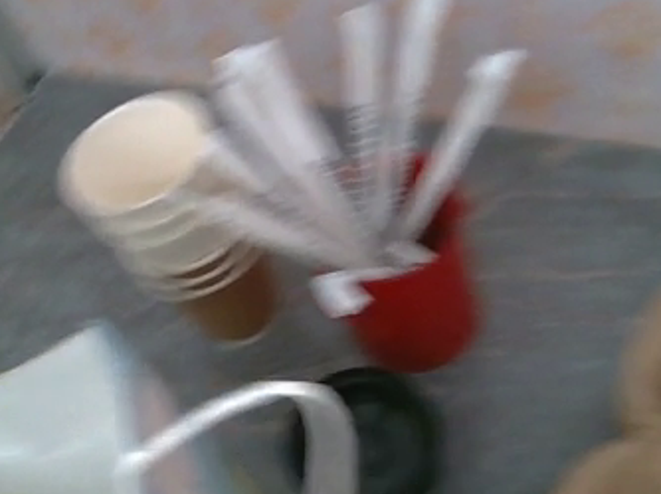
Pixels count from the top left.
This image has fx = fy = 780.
Q: From the camera, how far is the spot at (20,431)? Tell me briefly.
A: Looks like 28.2 cm.
Q: is the spot at (475,269) nearer to camera compared to the spot at (479,493)
(yes/no)
A: no
Q: How far off is the spot at (137,386) from whoever took this picture? Tell me briefly.
A: That's 26.1 cm.
Q: Estimate the distance from the camera to the spot at (8,111). Tell me briefly.
A: It's about 89.4 cm away.
Q: How far is the spot at (202,386) from me, looking through this camera? Tell me briefly.
A: Maybe 55.8 cm.
Q: distance the spot at (8,111) and the spot at (54,390)
Tell me briefly.
A: About 71.1 cm apart.
